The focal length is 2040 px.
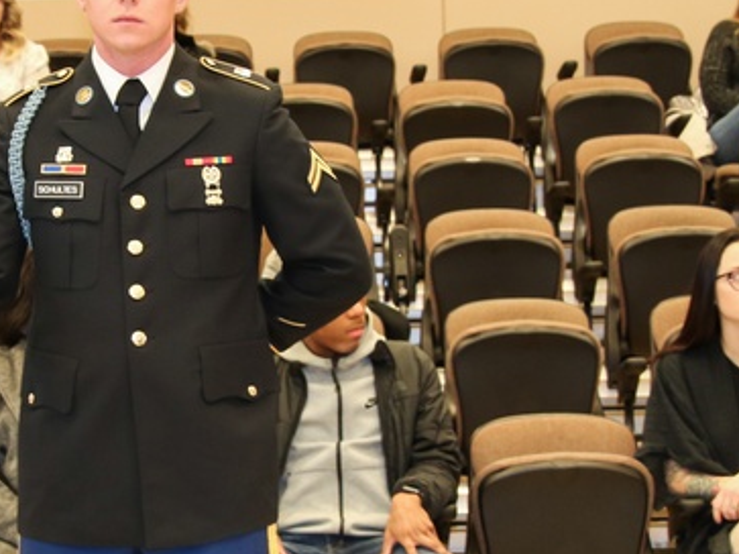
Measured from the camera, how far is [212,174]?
3.08m

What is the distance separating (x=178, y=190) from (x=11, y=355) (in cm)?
176

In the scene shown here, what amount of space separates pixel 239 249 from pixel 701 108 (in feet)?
17.8

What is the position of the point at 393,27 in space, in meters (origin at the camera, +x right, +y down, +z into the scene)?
(0.12, -1.24, 10.29)

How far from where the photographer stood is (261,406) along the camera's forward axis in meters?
3.13

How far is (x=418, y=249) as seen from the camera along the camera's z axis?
7.13 meters

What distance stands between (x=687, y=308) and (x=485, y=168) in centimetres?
174

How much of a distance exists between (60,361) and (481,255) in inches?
127

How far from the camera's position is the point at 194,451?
9.98 feet

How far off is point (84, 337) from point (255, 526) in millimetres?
393

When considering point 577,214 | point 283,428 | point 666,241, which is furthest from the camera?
point 577,214

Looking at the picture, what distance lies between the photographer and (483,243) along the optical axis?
20.3ft

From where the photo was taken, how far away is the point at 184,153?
10.1ft

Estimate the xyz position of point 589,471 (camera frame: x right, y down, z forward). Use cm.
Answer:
(50, 45, 475)

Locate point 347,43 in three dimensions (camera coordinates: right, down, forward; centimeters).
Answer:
(-10, -103, 907)

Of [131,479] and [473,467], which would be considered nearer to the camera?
[131,479]

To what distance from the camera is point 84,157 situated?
308 cm

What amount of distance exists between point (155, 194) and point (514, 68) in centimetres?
615

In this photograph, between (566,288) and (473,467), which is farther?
(566,288)

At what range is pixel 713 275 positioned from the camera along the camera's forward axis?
4.85 meters

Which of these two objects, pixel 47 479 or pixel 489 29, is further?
pixel 489 29

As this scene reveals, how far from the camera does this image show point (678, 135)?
27.6 ft

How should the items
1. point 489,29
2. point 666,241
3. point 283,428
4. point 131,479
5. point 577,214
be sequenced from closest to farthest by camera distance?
point 131,479, point 283,428, point 666,241, point 577,214, point 489,29
